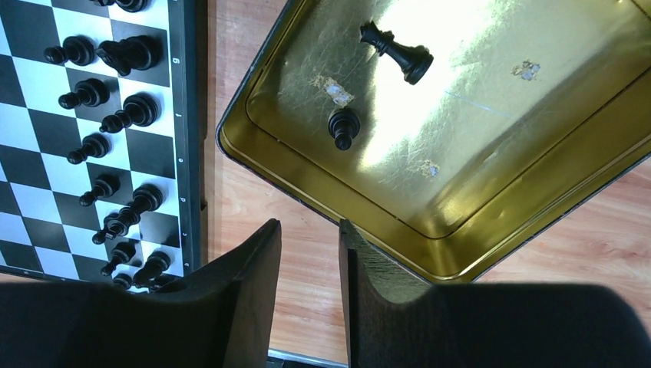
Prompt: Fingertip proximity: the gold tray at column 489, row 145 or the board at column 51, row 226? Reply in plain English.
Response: Out of the gold tray and the board, the TCP is closer to the gold tray.

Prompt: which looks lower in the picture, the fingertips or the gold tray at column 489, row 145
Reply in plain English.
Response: The fingertips are lower in the picture.

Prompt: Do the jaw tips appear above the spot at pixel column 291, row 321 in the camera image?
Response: Yes.

